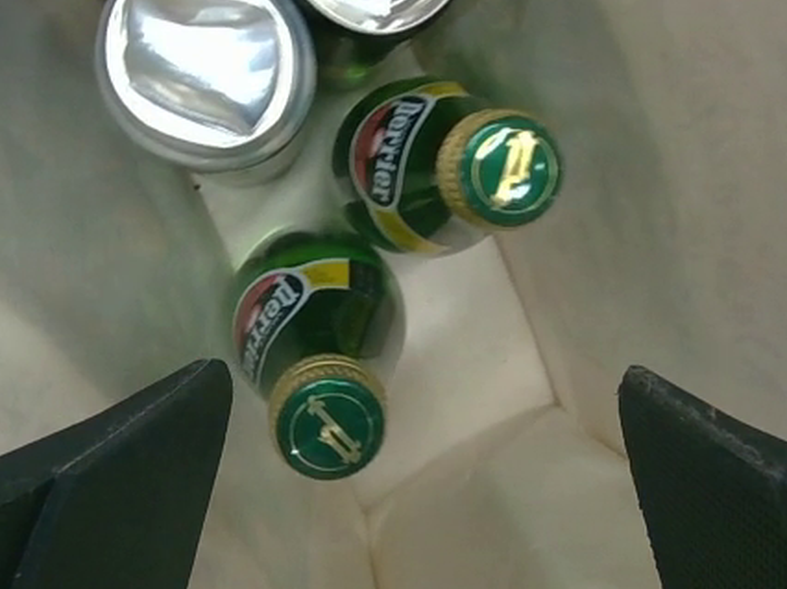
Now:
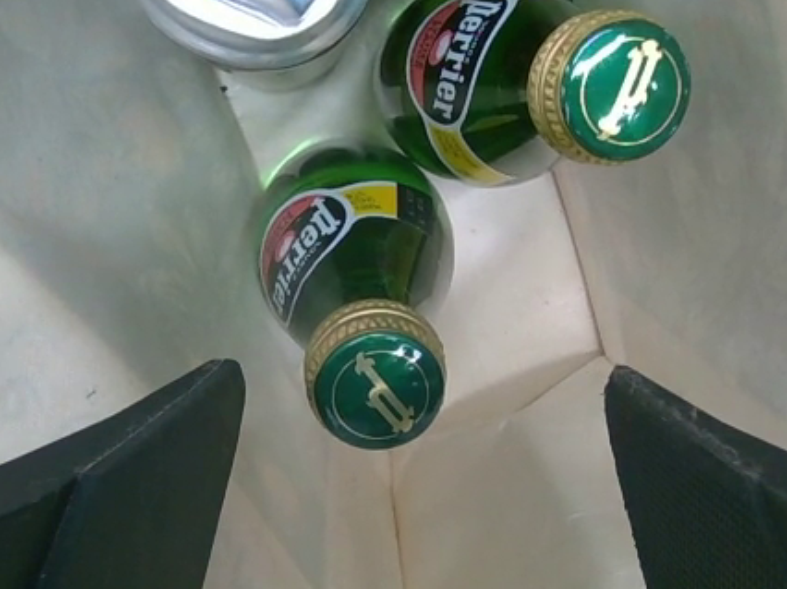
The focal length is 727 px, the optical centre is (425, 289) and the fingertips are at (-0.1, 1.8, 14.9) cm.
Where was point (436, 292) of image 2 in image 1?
[387, 352]
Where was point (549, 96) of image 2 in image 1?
[452, 179]
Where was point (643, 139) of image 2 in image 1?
[529, 207]
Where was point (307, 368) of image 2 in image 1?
[271, 416]
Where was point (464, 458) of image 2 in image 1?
[434, 509]
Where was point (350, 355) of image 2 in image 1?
[303, 399]
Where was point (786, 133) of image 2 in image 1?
[667, 195]
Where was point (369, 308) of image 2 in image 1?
[318, 361]
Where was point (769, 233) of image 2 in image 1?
[669, 278]
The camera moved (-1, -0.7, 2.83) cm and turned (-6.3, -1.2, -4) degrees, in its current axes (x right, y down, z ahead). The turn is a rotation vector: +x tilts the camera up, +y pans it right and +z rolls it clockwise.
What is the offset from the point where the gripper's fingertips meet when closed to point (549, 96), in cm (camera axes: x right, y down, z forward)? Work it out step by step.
In image 1: (452, 179)
Lens distortion: small
Without the rotation = (452, 179) rotated by (6.3, 1.2, 4) degrees = (479, 98)
Disparity in x = 479 - 549 = -70 px
Pixels from centre = 479 - 425 = 54 px
Depth = (focal length * move right - pixels from centre * move ahead) / disparity = (727 * (-1) - 54 * 2.83) / (-70) = (-727 - 152.82) / (-70) = -879.82 / (-70) = 12.6 cm
Right of the camera = (x - centre x) * depth / focal length = (549 - 425) * 12.6 / 727 = 2.1 cm
Down from the camera = (y - centre y) * depth / focal length = (96 - 289) * 12.6 / 727 = -3.3 cm
Offset = (right, down, depth) - fingertips = (2.1, -3.3, 12.6) - (-0.1, 1.8, 14.9) = (2.2, -5.1, -2.3) cm
If I closed now, would that point be between the fingertips? no
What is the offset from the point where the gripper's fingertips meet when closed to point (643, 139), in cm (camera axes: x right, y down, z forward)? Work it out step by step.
In image 1: (529, 207)
Lens distortion: small
Without the rotation = (529, 207) rotated by (6.3, 1.2, 4) degrees = (555, 133)
Disparity in x = 555 - 643 = -88 px
Pixels from centre = 555 - 425 = 130 px
Depth = (focal length * move right - pixels from centre * move ahead) / disparity = (727 * (-1) - 130 * 2.83) / (-88) = (-727 - 367.9) / (-88) = -1094.9 / (-88) = 12.4 cm
Right of the camera = (x - centre x) * depth / focal length = (643 - 425) * 12.4 / 727 = 3.7 cm
Down from the camera = (y - centre y) * depth / focal length = (139 - 289) * 12.4 / 727 = -2.6 cm
Offset = (right, down, depth) - fingertips = (3.7, -2.6, 12.4) - (-0.1, 1.8, 14.9) = (3.8, -4.4, -2.5) cm
If I closed now, would that point be between the fingertips? no
